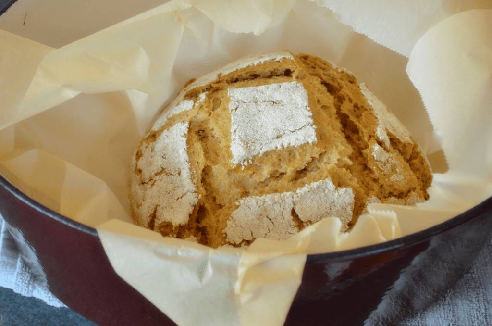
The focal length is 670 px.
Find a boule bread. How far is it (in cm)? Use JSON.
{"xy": [272, 153], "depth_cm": 44.3}
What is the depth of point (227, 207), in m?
0.44
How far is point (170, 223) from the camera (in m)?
0.44
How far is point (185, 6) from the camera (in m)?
0.48
